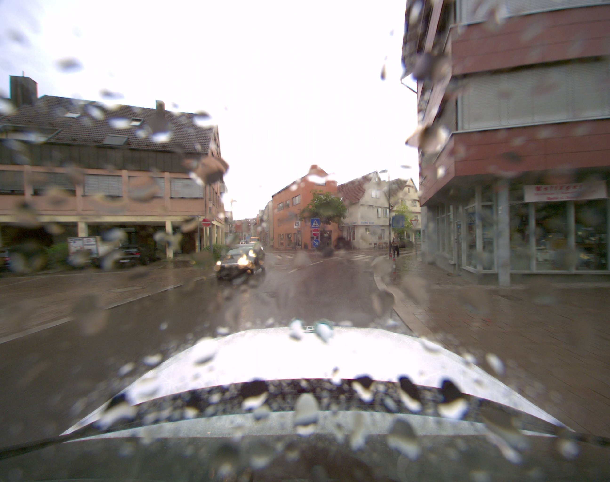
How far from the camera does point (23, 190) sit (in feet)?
50.8

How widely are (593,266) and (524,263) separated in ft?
6.00

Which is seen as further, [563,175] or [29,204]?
[29,204]

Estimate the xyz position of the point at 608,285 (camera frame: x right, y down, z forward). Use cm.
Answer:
(793, 120, 604)

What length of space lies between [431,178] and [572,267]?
5257mm

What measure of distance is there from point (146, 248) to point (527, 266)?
21.4 m

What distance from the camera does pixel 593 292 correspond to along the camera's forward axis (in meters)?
5.56

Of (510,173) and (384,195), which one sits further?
(384,195)

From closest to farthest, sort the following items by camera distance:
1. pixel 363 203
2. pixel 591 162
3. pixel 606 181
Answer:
pixel 591 162 → pixel 606 181 → pixel 363 203

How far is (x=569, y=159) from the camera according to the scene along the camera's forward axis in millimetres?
6091

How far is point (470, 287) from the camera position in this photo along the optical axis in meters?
6.92

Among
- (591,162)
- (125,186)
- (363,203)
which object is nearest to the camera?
(591,162)

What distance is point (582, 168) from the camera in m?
6.30

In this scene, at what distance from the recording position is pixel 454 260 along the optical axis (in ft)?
31.5

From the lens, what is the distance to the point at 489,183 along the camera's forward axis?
7591 mm

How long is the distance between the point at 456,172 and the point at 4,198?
84.8 feet

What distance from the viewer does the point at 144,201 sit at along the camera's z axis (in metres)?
17.2

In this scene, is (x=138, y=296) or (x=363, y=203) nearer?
(x=138, y=296)

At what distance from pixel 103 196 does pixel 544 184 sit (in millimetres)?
24115

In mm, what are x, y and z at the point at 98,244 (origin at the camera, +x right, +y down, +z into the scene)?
(-13353, 321, 14450)

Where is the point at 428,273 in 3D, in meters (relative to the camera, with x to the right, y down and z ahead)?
(5.05, 1.41, 9.62)

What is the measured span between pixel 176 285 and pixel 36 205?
15630mm

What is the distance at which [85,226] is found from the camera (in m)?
16.3
